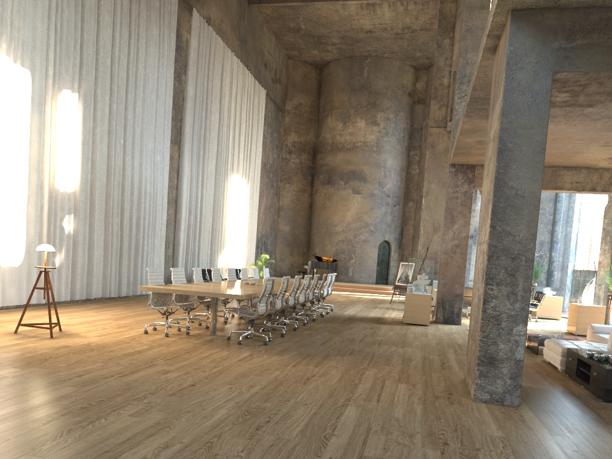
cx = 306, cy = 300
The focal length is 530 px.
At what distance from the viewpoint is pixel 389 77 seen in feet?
85.6

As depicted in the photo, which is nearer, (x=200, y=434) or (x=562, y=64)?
(x=200, y=434)

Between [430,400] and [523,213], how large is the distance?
2062 millimetres

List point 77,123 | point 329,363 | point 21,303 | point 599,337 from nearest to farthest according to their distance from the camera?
point 329,363 → point 599,337 → point 21,303 → point 77,123

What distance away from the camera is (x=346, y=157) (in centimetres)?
2648

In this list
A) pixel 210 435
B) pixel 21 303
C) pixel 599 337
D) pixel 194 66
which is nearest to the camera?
pixel 210 435

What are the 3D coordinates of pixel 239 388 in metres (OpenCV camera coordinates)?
(-0.66, 0.87, 5.22)

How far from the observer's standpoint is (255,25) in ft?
71.4

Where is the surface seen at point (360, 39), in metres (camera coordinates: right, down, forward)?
(2.50, -11.96, 24.04)

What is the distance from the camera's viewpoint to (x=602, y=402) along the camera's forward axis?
5697 mm

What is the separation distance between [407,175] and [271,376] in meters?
23.7

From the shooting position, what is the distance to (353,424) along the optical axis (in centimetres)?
429

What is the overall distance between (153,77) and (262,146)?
10358 millimetres

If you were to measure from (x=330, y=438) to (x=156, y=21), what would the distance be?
13.7 m

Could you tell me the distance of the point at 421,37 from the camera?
924 inches

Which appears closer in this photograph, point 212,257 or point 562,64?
point 562,64

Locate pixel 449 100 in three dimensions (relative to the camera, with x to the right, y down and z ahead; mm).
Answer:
(5201, -7282, 19084)

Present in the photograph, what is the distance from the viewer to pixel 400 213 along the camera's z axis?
27.4 m

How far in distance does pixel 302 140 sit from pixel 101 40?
55.3ft

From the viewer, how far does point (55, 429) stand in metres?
3.70

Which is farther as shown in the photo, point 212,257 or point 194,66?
point 212,257

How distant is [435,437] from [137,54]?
12.7 m

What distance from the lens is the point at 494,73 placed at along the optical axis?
598cm
